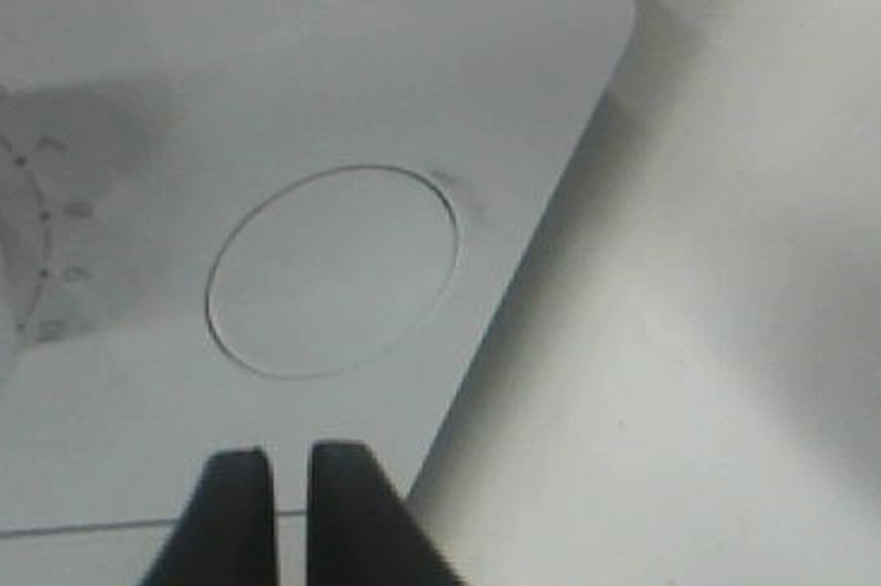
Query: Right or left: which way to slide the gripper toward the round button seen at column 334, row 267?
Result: right
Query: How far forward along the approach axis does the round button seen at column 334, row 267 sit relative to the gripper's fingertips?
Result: 4.6 cm
